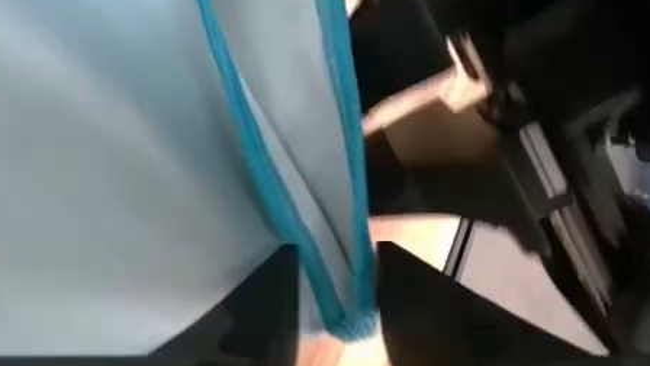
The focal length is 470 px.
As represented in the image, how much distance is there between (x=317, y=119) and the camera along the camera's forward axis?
4.34 inches

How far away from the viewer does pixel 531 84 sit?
0.104 m

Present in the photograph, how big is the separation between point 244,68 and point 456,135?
0.055m

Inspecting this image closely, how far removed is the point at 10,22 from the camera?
3.63 inches

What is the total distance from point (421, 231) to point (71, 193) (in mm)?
164

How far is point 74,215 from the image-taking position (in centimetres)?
10.4

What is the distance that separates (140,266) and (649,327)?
121 millimetres

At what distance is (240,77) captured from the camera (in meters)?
0.115

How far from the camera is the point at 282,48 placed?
0.364ft

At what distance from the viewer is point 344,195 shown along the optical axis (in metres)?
0.110

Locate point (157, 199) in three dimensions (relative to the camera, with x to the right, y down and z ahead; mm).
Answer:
(-44, 4, 120)

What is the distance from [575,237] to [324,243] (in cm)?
6.4

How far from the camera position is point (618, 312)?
11.8 cm

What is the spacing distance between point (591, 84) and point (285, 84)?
0.213ft

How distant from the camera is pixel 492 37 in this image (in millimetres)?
103

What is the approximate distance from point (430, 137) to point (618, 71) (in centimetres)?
4.2

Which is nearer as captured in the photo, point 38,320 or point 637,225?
point 38,320

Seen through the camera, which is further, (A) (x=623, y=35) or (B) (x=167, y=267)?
(B) (x=167, y=267)

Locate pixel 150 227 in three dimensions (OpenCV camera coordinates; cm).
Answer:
(-4.5, 1.1, 11.9)

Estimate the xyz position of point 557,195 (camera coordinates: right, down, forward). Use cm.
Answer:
(5.5, 0.3, 11.6)

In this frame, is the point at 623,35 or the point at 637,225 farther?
the point at 637,225
